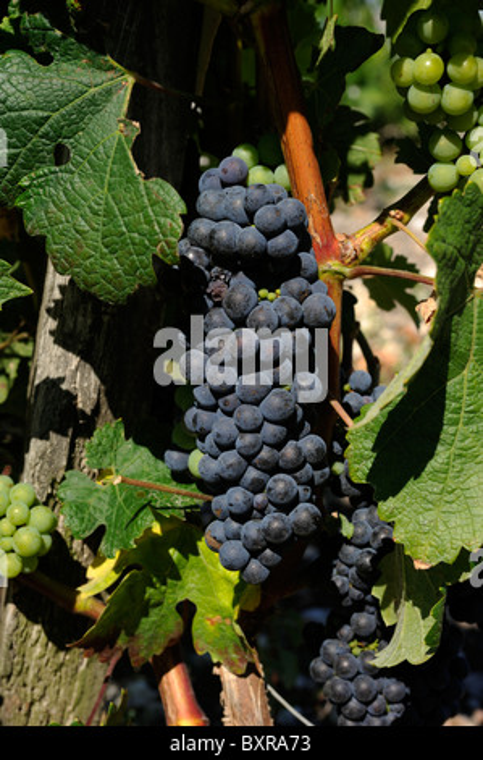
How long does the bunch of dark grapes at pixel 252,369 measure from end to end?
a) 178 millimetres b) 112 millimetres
a

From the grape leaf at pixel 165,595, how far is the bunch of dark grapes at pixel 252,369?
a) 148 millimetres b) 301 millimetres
a

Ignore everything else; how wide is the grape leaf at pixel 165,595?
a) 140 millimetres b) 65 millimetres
b

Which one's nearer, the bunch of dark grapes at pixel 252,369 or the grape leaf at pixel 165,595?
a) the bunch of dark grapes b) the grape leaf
a

